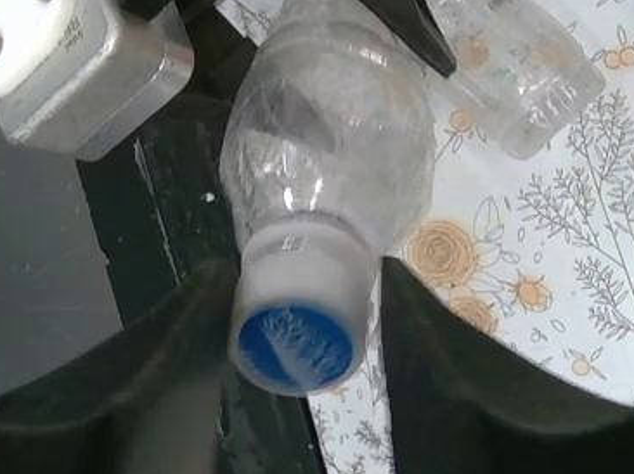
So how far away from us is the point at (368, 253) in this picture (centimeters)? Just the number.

15

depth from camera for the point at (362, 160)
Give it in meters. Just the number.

0.17

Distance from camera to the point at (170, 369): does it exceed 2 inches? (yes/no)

yes

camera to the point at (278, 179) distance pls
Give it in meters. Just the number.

0.16

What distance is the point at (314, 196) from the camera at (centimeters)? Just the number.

16

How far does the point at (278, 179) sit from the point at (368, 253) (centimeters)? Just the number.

3

